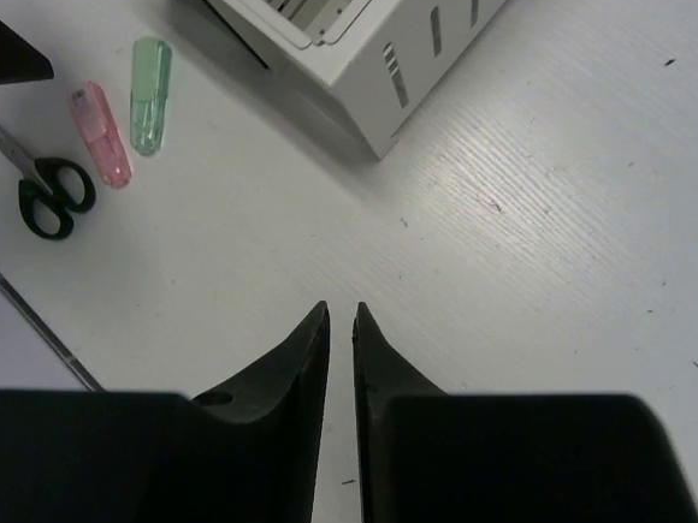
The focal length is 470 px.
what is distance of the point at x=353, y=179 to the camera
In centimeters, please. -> about 32.7cm
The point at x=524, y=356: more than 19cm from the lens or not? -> yes
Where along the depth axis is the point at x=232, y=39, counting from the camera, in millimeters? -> about 351mm
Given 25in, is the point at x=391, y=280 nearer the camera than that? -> yes
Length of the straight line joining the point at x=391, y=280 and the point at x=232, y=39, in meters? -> about 0.215m
